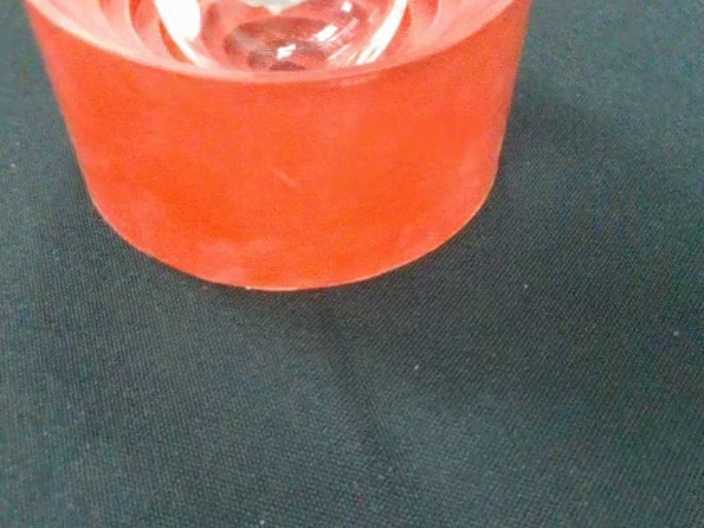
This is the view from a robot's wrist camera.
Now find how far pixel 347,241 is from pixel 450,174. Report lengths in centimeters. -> Around 2.3 centimetres.
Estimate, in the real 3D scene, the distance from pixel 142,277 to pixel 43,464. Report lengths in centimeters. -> Around 4.1 centimetres.
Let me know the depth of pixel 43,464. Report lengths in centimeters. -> Around 13.8 centimetres.
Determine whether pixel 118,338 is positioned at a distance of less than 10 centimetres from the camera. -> No.
